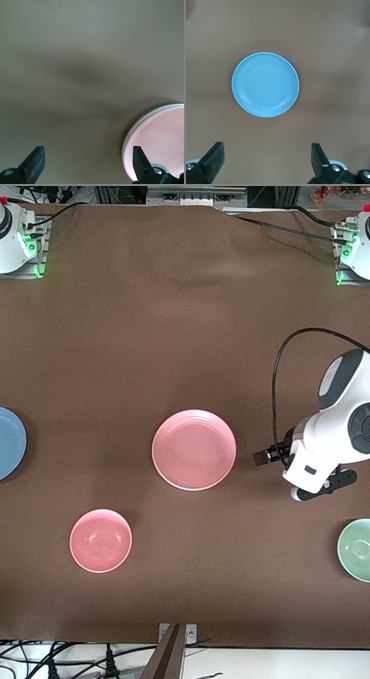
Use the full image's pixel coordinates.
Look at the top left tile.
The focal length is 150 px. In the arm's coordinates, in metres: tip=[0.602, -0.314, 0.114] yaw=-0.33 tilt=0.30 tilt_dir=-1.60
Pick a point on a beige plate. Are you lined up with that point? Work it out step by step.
Beige plate: at (143, 119)
Where the gripper would land: (86, 103)
Error right in the picture ~ 0.104 m
Error up in the picture ~ -0.031 m
Picture right, in the arm's axes = (cos(yaw), sin(yaw)) = (cos(-0.33), sin(-0.33)) = (0.946, -0.324)
Picture up, in the arm's axes = (-sin(yaw), cos(yaw)) = (0.324, 0.946)
Move = error right * picture right + error up * picture up = 0.104 * (0.946, -0.324) + (-0.031) * (0.324, 0.946) = (0.088, -0.063) m
Target = tip + move = (0.602, -0.314) + (0.088, -0.063) = (0.690, -0.377) m
Length of the move = sqrt(0.088**2 + (-0.063)**2) = 0.108 m
Lined up (within 0.02 m)? 0.108 >= 0.02, so no
